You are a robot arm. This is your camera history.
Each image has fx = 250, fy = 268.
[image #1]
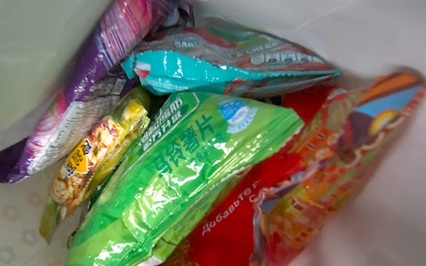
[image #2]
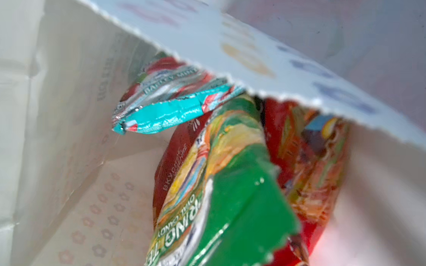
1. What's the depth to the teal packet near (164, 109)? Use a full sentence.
Looking through the camera, the teal packet near (164, 109) is about 165 mm away.
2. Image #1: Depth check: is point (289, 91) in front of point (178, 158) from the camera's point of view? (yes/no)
No.
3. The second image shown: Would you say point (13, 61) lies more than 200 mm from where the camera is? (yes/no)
No.
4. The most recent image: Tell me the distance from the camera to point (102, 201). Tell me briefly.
The photo places point (102, 201) at a depth of 253 mm.
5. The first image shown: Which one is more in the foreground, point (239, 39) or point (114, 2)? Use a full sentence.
Of the two, point (239, 39) and point (114, 2), the one nearest the camera is point (114, 2).
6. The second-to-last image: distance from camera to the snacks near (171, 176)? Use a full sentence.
In camera coordinates, the snacks near (171, 176) have a depth of 122 mm.
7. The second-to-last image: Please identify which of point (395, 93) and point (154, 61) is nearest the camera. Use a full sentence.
Of point (154, 61) and point (395, 93), the one nearer the lens is point (395, 93).
